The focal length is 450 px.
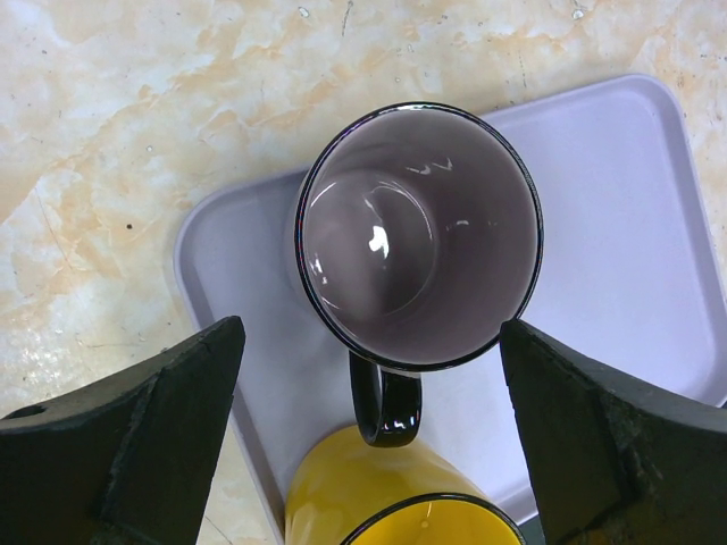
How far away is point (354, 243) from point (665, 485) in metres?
0.171

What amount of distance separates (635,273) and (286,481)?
0.240 metres

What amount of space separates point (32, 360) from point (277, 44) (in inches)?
7.24

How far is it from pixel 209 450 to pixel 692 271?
0.311 meters

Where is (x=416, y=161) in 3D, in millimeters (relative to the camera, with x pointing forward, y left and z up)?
(191, -20, 48)

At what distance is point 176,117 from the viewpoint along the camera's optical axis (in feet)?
0.675

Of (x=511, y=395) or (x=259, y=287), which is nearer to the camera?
(x=511, y=395)

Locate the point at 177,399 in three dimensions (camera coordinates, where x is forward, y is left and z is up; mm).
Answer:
(101, 44, -29)

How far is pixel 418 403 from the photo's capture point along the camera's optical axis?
6.24 inches

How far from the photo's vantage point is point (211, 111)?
21.0 cm

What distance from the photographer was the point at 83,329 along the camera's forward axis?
0.197 metres

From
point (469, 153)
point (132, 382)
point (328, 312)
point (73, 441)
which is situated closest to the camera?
point (73, 441)

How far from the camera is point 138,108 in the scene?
20.1 cm

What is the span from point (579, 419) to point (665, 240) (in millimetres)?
246

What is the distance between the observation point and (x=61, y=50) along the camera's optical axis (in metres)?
0.193

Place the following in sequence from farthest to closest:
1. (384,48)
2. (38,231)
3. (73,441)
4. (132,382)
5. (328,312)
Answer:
(384,48)
(38,231)
(328,312)
(132,382)
(73,441)

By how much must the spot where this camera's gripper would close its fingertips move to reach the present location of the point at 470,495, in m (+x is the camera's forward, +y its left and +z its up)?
(0.004, -0.034, -0.058)

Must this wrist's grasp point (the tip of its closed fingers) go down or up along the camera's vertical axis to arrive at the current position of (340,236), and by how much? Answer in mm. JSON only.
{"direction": "up", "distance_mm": 37}

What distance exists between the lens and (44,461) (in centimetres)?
6.1

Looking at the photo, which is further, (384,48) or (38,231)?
(384,48)

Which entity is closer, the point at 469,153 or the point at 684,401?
the point at 684,401

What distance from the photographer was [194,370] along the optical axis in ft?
0.363

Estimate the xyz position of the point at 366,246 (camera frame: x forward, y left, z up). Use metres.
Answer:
(0.224, 0.001, 0.013)

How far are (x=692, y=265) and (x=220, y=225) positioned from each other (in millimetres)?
294

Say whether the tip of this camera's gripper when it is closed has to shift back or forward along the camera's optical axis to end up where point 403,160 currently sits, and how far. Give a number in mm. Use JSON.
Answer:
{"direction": "forward", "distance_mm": 46}

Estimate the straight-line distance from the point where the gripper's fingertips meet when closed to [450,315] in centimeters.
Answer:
5.2

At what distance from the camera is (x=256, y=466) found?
0.217 m
